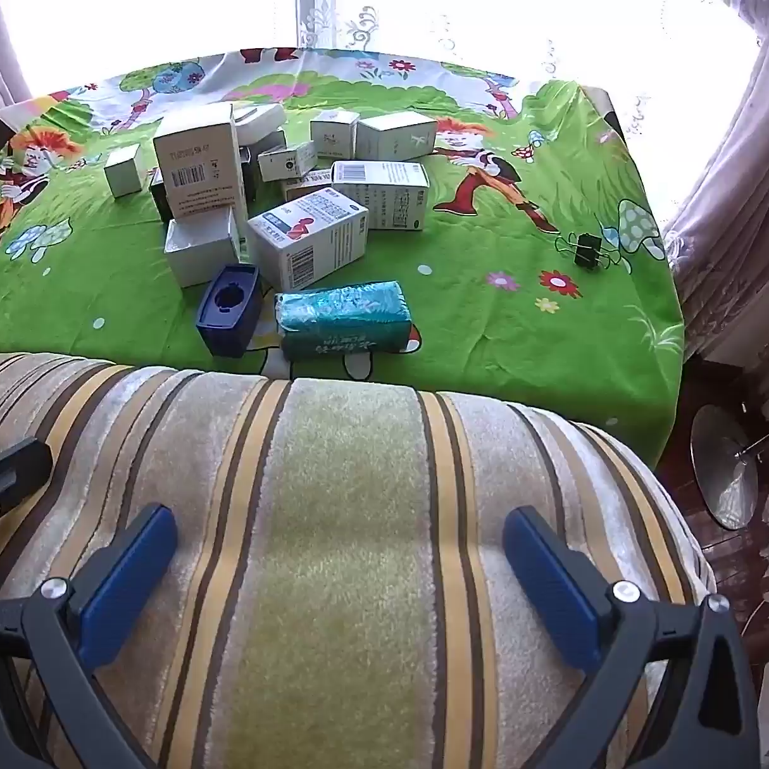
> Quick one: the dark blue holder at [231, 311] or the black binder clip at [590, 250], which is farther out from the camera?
the black binder clip
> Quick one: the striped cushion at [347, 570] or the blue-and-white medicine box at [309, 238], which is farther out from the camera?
the blue-and-white medicine box
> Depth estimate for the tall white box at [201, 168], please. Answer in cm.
20.8cm
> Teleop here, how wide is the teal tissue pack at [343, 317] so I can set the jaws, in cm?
3.5cm
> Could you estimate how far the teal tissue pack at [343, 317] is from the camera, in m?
0.194m
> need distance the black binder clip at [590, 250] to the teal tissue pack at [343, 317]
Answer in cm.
22.3cm
